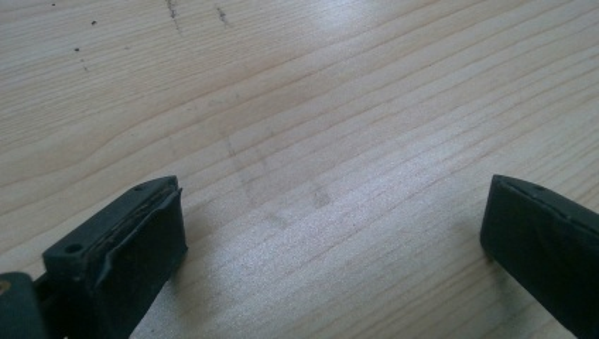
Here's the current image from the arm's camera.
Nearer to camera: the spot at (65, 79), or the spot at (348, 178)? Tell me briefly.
The spot at (348, 178), it seems.
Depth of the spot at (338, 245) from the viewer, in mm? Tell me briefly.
The spot at (338, 245) sits about 97 mm away.
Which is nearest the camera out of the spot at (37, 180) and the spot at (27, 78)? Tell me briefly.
the spot at (37, 180)
